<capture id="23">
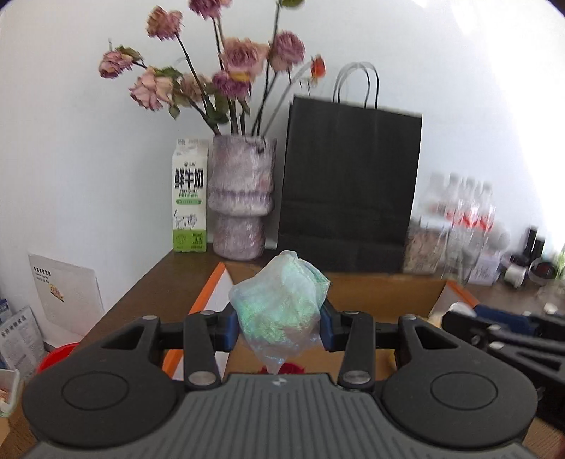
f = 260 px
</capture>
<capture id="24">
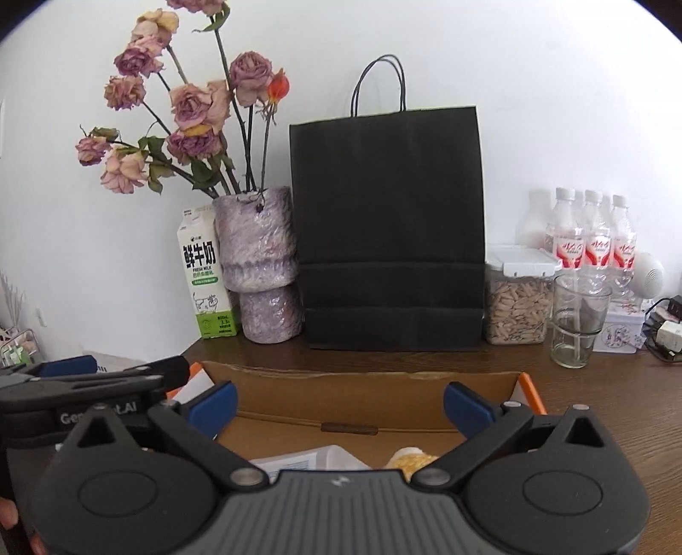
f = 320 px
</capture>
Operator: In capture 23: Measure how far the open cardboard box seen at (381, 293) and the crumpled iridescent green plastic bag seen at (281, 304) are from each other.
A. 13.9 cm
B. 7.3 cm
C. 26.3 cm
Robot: C. 26.3 cm
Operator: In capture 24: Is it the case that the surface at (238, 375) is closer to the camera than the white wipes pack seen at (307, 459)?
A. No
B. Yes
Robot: A. No
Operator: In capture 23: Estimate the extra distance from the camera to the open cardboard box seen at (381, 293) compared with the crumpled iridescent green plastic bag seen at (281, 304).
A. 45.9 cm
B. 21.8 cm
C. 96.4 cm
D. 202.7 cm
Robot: B. 21.8 cm
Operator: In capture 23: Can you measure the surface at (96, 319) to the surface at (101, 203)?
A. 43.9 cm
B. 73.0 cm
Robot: A. 43.9 cm
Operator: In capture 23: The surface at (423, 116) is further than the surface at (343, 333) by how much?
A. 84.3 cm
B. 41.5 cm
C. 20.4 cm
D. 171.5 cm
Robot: B. 41.5 cm
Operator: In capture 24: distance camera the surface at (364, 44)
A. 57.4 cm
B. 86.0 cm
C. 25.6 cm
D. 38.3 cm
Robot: D. 38.3 cm
